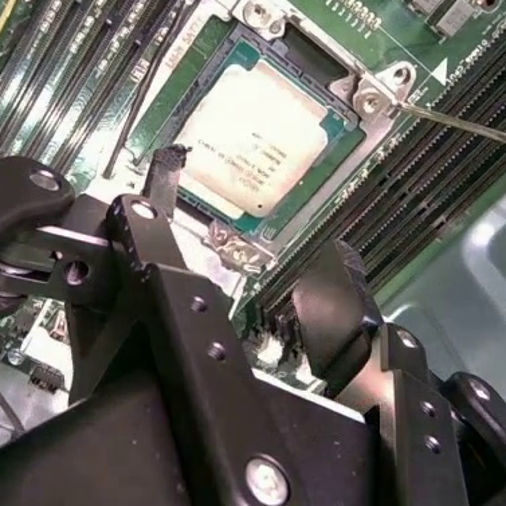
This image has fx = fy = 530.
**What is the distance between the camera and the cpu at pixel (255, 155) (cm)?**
~17.6cm

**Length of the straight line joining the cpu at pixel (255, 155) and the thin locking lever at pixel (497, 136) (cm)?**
~7.2cm

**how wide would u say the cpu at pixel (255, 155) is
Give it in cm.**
~4.2cm

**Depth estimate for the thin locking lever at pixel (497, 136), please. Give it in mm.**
~132mm

